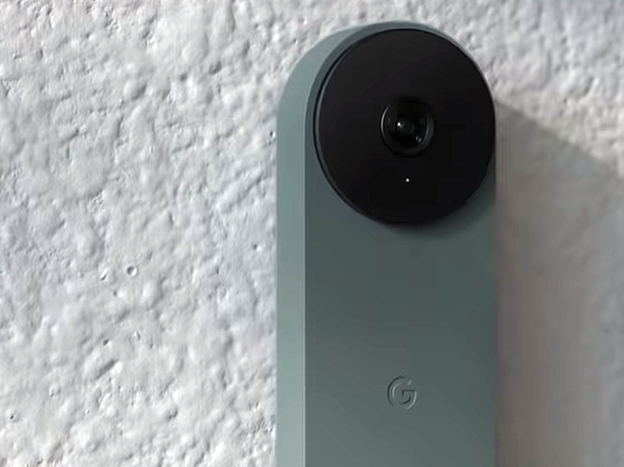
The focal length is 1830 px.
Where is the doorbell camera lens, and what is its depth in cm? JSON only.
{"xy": [404, 126], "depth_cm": 39.0}
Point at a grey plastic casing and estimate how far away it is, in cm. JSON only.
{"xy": [376, 442], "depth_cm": 39.2}
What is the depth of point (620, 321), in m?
0.434
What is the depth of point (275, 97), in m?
0.400
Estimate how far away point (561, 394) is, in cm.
42.9
